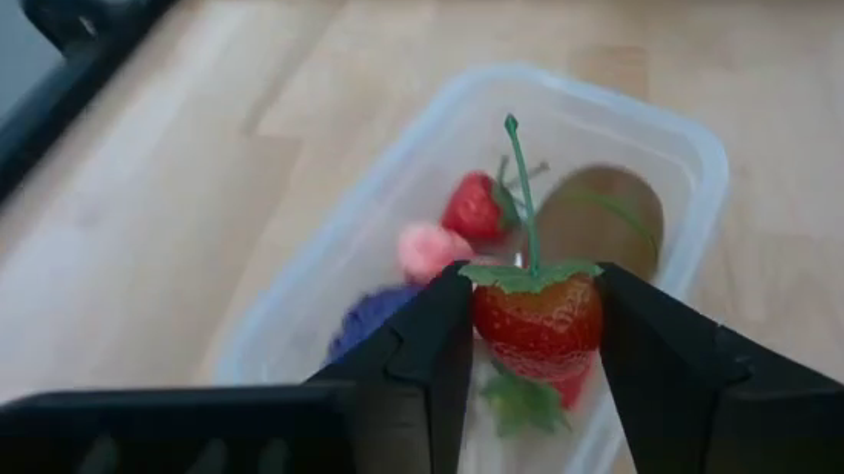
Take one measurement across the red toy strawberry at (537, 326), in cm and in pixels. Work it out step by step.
Physical size ≈ 2.3 cm
Opposite edges: (484, 337), (601, 314)
Size in the image = sqrt((601 - 484)^2 + (337 - 314)^2) = 119 px
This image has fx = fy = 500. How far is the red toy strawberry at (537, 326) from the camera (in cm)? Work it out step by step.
Depth = focal length * physical size / size in the image = 500 * 2.3 / 119 = 9.7 cm
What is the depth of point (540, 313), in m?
0.093
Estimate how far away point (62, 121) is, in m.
0.306
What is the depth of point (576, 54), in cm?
30.3
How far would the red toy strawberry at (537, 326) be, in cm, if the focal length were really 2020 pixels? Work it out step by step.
Depth = focal length * physical size / size in the image = 2020 * 2.3 / 119 = 39.0 cm
